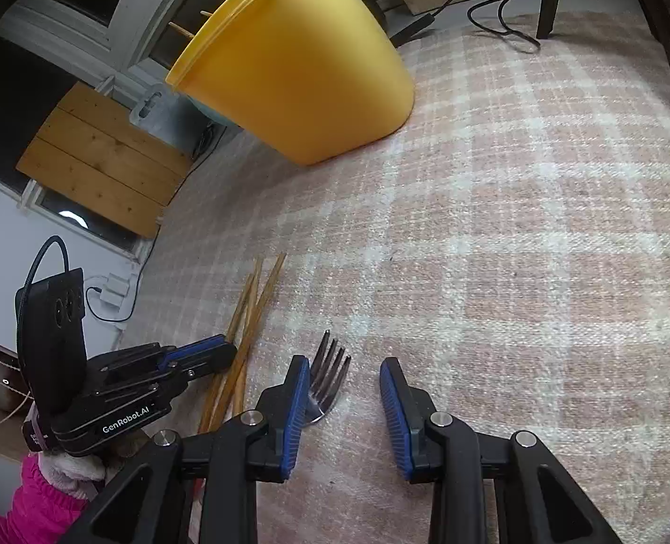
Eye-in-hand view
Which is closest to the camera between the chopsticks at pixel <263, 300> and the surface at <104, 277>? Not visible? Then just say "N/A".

The chopsticks at pixel <263, 300>, by the look of it.

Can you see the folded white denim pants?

no

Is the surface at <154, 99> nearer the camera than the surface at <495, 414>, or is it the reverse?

The surface at <495, 414> sits closer.

